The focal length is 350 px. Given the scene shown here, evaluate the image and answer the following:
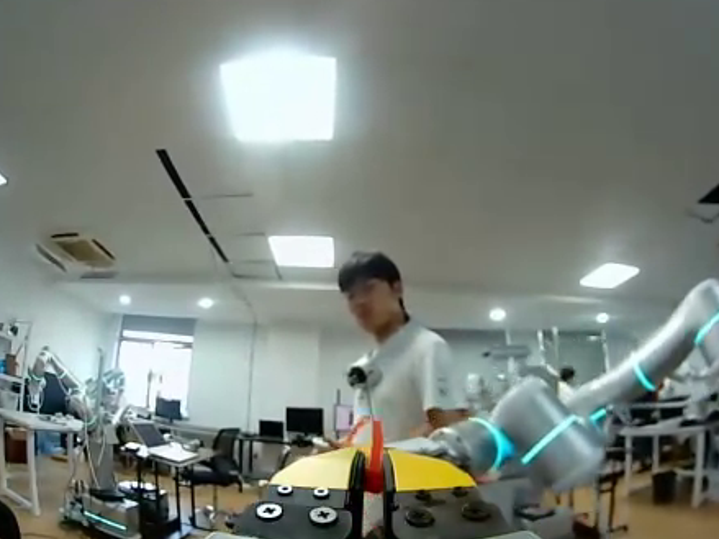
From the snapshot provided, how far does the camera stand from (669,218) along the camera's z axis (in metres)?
2.351

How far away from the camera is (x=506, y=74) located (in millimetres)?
1478

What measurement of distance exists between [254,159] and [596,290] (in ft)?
15.428

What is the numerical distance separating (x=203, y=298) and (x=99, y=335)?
2540mm

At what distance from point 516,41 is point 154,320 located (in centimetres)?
598.6

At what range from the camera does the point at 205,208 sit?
2636 mm

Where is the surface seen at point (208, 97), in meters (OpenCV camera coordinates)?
(-0.837, -0.968, 1.630)

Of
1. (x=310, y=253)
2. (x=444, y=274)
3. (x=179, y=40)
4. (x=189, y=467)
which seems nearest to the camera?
(x=179, y=40)

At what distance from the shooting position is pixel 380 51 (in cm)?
143.8

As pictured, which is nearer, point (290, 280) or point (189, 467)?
point (189, 467)

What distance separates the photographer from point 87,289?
3881mm

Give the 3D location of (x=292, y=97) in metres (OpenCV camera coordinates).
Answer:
(-0.354, -0.898, 1.627)

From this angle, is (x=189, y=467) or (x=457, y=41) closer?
(x=457, y=41)

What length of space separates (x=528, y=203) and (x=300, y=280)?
2589 millimetres

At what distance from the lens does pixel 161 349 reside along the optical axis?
4938 mm

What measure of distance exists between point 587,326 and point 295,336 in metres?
4.985

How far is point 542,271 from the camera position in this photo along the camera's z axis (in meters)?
3.681

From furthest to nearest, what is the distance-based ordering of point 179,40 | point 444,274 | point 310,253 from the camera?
point 444,274 → point 310,253 → point 179,40

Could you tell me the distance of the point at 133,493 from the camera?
1.779 meters

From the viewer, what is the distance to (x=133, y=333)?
501.0cm

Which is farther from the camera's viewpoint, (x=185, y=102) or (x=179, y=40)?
(x=185, y=102)

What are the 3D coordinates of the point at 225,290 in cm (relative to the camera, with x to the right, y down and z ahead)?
(-165.5, 23.8, 405.3)

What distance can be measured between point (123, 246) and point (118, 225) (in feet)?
1.635
